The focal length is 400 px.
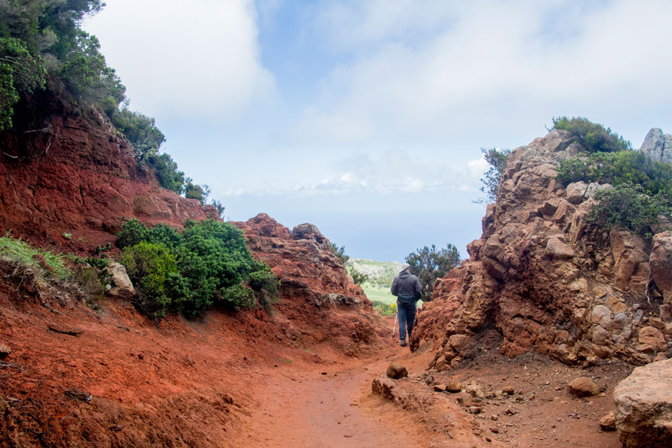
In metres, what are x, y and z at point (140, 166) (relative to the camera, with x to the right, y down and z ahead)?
(-9.41, -2.79, 19.41)

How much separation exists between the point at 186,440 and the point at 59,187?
38.2 feet

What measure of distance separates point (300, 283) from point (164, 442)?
12509 millimetres

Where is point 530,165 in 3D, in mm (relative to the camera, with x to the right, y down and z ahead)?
(6238, -1875, 12906)

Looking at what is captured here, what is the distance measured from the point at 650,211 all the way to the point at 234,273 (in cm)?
1182

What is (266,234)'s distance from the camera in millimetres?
21484

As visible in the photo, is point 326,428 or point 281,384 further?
point 281,384

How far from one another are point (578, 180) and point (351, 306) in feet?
36.8

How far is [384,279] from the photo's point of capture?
52062 mm

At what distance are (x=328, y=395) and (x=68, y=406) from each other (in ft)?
20.9

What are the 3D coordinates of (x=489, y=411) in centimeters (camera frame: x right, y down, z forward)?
(260, 317, 682)

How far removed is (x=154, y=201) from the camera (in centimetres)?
1798

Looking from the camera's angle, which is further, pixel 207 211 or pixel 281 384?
pixel 207 211

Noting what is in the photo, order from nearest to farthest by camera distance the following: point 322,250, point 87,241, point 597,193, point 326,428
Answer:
point 326,428 < point 597,193 < point 87,241 < point 322,250

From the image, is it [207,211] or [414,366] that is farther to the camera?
[207,211]

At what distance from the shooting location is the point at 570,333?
7.83 metres

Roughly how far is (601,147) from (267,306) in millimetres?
13019

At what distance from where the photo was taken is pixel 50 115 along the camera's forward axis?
14.0m

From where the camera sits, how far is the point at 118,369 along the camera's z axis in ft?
20.4

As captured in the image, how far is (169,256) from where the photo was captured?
1217 cm

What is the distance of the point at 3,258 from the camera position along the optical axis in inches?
286

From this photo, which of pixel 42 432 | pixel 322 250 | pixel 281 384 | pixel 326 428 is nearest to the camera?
pixel 42 432

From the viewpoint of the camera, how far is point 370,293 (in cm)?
4119
